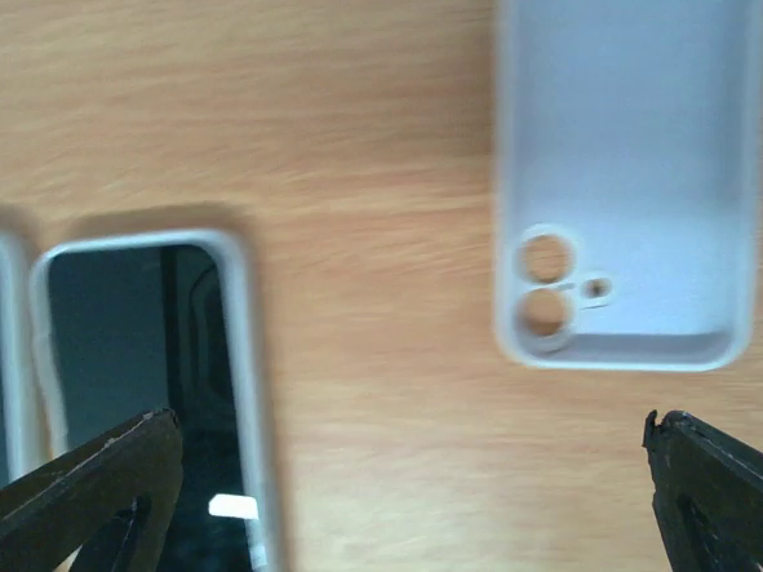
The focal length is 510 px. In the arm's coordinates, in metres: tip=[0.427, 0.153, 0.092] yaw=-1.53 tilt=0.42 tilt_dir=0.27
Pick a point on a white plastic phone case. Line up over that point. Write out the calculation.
White plastic phone case: at (633, 69)
Going straight down, the gripper lands at: (436, 348)
Offset right in the image ≈ 0.061 m
Offset up in the image ≈ 0.091 m
Image right, in the arm's axes = (cos(yaw), sin(yaw)) = (cos(-1.53), sin(-1.53)) = (0.041, -0.999)
Image up, in the arm's axes = (-sin(yaw), cos(yaw)) = (0.999, 0.041)
Move = offset right × image right + offset up × image up = 0.061 × (0.041, -0.999) + 0.091 × (0.999, 0.041) = (0.093, -0.057) m
New position = tip + move = (0.427, 0.153) + (0.093, -0.057) = (0.520, 0.096) m
Length of the move = √(0.093² + (-0.057)²) = 0.109 m
Already lined up (within 0.02 m)? 0.109 ≥ 0.02, so no
